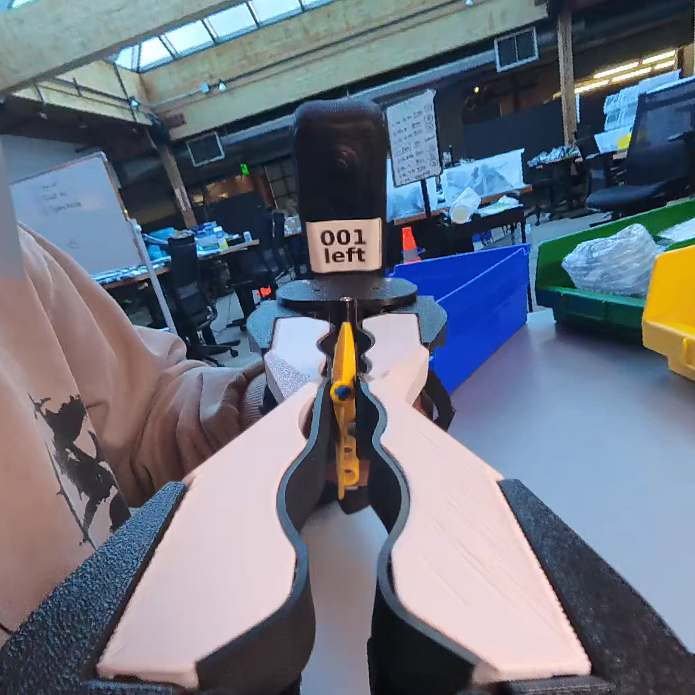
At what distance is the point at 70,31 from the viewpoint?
5.477 meters

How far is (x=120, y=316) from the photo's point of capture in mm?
413

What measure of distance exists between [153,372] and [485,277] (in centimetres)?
36.0

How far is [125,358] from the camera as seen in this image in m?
0.407

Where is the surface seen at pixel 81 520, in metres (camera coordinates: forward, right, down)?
(0.274, -0.154, 0.102)

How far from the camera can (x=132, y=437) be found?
0.400 m

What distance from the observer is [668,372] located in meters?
0.449

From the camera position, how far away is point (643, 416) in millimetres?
388

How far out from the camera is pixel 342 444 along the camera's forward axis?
0.458 feet

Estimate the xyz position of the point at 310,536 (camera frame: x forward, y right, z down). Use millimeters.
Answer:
(336, -27, 137)

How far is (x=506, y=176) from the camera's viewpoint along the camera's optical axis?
2.872 meters

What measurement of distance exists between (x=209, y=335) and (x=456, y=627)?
4425mm

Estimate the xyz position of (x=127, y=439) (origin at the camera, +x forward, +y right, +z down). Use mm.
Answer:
(395, -178, 78)

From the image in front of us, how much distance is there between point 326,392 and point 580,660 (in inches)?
3.30

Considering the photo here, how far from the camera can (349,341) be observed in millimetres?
153
